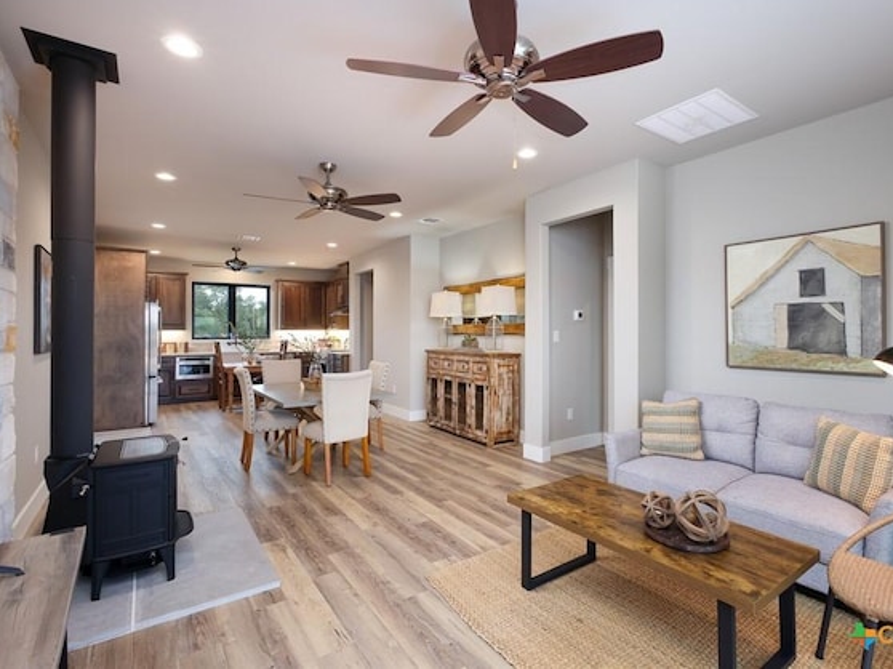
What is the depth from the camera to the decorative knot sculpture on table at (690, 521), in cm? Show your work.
Opposite edges: (643, 521), (729, 521)
Actual span across the line of sight ≈ 34.0 cm
Apparent span = 729 - 643 = 86 px
Focal length ≈ 470 px
Distance from the camera = focal length × actual span / apparent span = 470 × 34.0 / 86 = 185.8 cm
